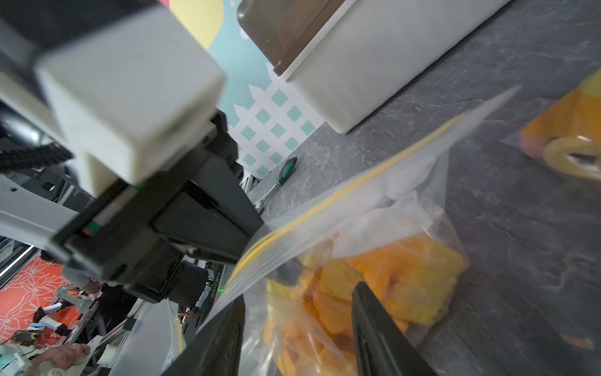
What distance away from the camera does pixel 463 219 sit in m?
0.15

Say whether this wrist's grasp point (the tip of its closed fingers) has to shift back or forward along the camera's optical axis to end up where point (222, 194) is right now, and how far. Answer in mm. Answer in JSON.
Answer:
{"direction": "forward", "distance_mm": 17}

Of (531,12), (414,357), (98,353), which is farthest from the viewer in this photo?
(98,353)

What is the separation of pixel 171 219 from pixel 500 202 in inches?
8.02

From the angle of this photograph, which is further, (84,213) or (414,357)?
(84,213)

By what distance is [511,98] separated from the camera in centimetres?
17.8

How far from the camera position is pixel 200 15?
411 mm

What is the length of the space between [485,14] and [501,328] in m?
0.31

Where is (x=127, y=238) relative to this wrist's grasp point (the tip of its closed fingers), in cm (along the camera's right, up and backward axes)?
(-7.4, 2.7, 0.3)

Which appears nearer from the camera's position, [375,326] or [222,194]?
[375,326]

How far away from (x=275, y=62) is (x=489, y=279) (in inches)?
11.40

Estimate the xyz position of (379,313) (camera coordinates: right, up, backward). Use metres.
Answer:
(0.030, -0.044, -0.075)

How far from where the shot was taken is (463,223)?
0.15 meters

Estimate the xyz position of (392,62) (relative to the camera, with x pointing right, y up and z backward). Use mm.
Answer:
(125, 144, -271)

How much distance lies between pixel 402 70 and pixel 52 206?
505 mm

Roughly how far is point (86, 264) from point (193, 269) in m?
0.32

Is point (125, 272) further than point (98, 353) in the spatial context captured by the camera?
No

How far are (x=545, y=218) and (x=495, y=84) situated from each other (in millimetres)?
134

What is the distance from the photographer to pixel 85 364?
693mm

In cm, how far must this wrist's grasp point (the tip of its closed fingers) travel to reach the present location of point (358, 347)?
3.0

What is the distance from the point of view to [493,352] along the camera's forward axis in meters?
0.11

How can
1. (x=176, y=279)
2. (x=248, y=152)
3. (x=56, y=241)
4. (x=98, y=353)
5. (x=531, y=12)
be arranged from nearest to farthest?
(x=56, y=241), (x=531, y=12), (x=176, y=279), (x=248, y=152), (x=98, y=353)

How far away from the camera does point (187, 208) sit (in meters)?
0.10

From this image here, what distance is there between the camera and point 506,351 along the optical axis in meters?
0.11

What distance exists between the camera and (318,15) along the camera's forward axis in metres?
0.24

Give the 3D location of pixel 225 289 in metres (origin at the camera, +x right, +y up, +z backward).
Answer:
(-0.030, -0.043, -0.089)

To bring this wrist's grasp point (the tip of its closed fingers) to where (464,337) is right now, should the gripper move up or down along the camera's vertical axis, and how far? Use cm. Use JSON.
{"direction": "down", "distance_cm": 3.3}
